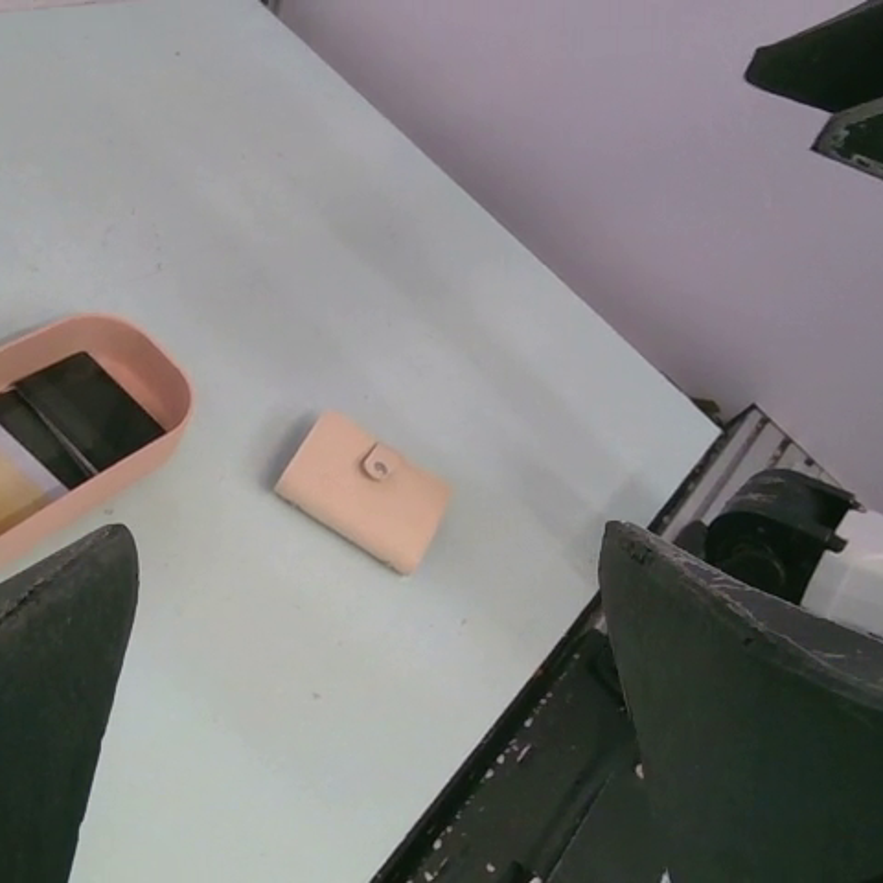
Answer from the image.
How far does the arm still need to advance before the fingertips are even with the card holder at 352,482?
About 22.9 cm along the axis.
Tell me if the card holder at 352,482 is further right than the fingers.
nope
